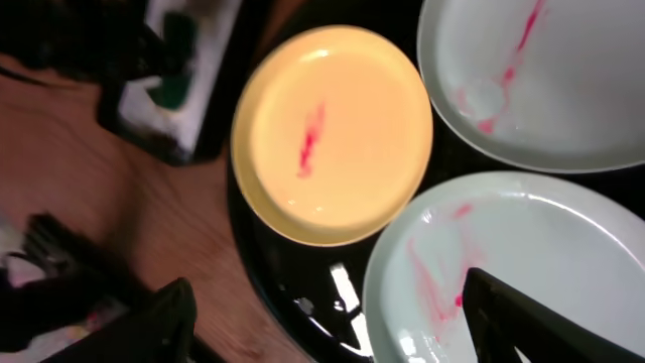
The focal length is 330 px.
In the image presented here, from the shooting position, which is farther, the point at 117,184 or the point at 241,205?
the point at 117,184

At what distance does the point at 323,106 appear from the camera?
291mm

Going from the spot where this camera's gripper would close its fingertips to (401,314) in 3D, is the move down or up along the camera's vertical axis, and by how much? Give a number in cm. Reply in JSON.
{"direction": "down", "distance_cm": 6.7}

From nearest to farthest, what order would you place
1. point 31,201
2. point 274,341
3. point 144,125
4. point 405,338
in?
point 405,338 < point 274,341 < point 144,125 < point 31,201

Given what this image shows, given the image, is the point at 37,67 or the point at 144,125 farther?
the point at 144,125

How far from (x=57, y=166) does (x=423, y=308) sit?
587 mm

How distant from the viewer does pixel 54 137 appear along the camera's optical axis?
534 millimetres

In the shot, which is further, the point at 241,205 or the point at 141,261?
the point at 141,261

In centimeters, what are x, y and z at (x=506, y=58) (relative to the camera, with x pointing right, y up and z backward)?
(12.8, 8.3, -22.3)

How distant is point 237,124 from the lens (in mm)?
316

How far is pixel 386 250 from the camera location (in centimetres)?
25.0

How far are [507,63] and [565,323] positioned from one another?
210mm

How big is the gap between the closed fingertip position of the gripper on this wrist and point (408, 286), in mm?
173

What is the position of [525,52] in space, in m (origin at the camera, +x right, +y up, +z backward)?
(0.138, 0.085, -0.217)

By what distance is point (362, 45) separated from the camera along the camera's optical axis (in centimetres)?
27.1

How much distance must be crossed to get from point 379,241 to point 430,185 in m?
0.06

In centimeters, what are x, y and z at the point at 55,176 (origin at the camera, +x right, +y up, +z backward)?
(-42.8, 0.5, -52.6)

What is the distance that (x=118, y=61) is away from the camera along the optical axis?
0.917 ft

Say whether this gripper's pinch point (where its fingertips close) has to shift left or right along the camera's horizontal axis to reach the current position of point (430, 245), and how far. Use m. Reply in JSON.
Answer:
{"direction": "right", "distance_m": 0.083}

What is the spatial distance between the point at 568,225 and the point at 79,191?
59.7cm

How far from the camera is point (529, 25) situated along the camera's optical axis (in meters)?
0.21

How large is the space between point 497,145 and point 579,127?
0.155 ft

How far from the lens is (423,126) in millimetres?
246

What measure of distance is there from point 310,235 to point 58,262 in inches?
16.17

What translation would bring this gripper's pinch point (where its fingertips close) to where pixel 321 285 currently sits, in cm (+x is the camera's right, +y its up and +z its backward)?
(0.2, -5.8, -19.2)

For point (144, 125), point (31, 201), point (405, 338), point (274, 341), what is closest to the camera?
point (405, 338)

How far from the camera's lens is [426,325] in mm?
239
